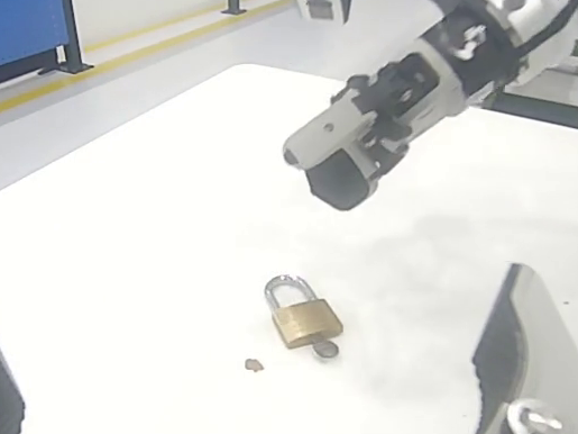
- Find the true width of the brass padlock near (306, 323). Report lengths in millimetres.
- Somewhere near 45 mm.
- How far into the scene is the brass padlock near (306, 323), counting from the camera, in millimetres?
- I'd estimate 400 mm.
